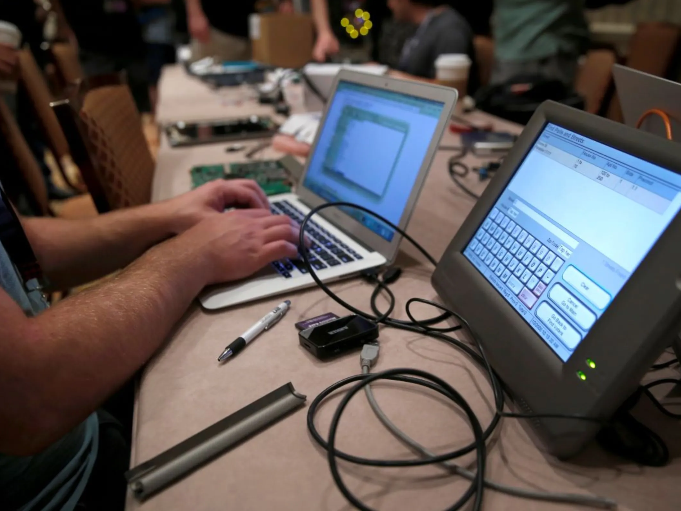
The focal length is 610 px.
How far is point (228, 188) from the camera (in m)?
0.89
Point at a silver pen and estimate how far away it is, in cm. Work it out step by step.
Location: (255, 331)
Opposite edges: (218, 361), (290, 302)
Size in pixels = sqrt((290 - 218)^2 + (361 - 302)^2) = 93 px
True size ≈ 10.3 cm
Distance from the camera = focal length * true size / size in pixels = 610 * 10.3 / 93 = 67.6 cm
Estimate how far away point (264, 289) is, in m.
0.74
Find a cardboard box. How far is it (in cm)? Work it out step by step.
Location: (282, 38)
Opposite edges: (250, 32), (314, 45)
Size in pixels = sqrt((314 - 250)^2 + (45 - 32)^2) = 65 px
True size ≈ 25.8 cm
Distance from the camera = focal length * true size / size in pixels = 610 * 25.8 / 65 = 242.1 cm
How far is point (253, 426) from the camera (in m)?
0.57
